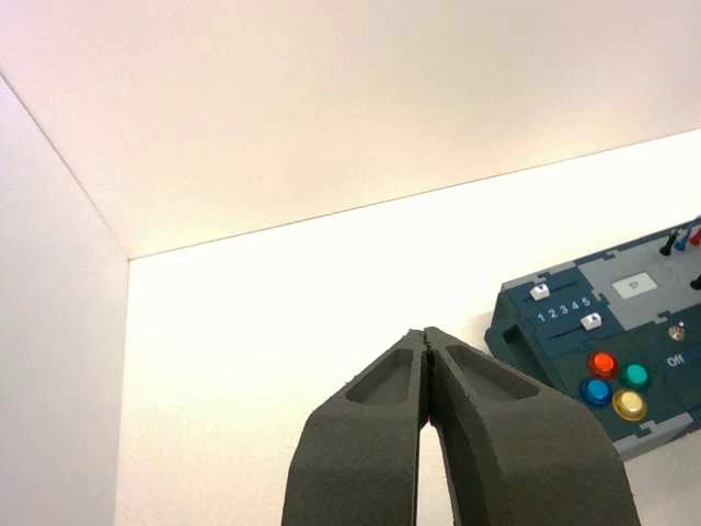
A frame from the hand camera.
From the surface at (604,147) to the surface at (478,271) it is 36.5 centimetres.
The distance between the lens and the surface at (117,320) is 67.1 centimetres.
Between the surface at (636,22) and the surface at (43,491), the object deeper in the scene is the surface at (636,22).
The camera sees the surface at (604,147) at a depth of 80.8 centimetres.
